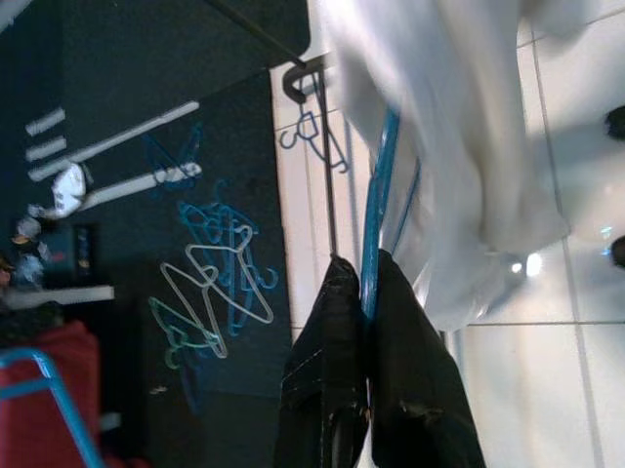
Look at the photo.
Q: How far away does pixel (x=57, y=327) sit from the point where this was shot, in centimetres?
A: 106.7cm.
Q: Please determine how far apart pixel (x=321, y=171) and pixel (x=243, y=68) are. (in centimetres)
A: 42.8cm.
Q: I'd like the distance from the camera to pixel (x=197, y=210). (in centimetres)
A: 122.2cm.
Q: what's the real distance pixel (x=57, y=327) to pixel (x=189, y=391)
(in centimetres)
A: 41.4cm.
Q: Depth reading at pixel (x=243, y=68), in centimetres?
A: 117.2cm.
